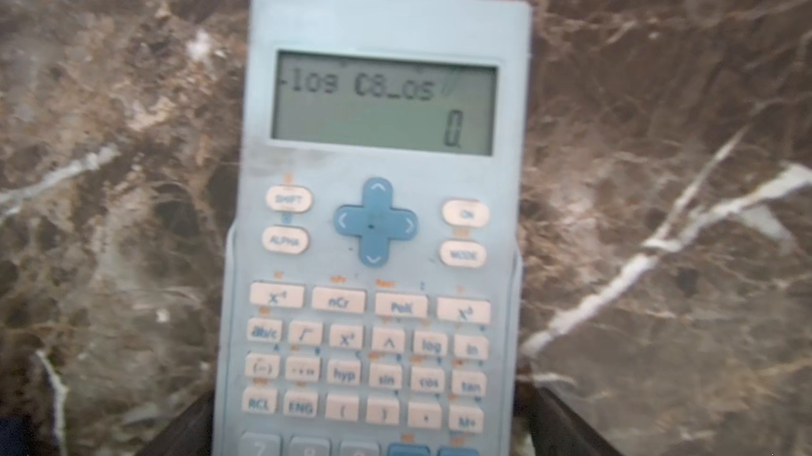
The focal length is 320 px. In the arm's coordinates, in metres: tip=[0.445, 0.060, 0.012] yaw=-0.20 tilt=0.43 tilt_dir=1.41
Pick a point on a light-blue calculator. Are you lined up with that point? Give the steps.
Light-blue calculator: pixel (367, 373)
Where the gripper would land: (371, 386)
Offset right in the image ~ -0.001 m
Offset up in the image ~ 0.010 m
Image right, in the arm's axes = (cos(yaw), sin(yaw)) = (cos(-0.20), sin(-0.20)) = (0.980, -0.199)
Image up, in the arm's axes = (-sin(yaw), cos(yaw)) = (0.199, 0.980)
Move = offset right * image right + offset up * image up = -0.001 * (0.980, -0.199) + 0.010 * (0.199, 0.980) = (0.001, 0.010) m
New position = tip + move = (0.445, 0.060) + (0.001, 0.010) = (0.446, 0.070) m
Distance to move = sqrt(0.001**2 + 0.010**2) = 0.010 m
Lined up (within 0.02 m)? 0.010 < 0.02, so yes
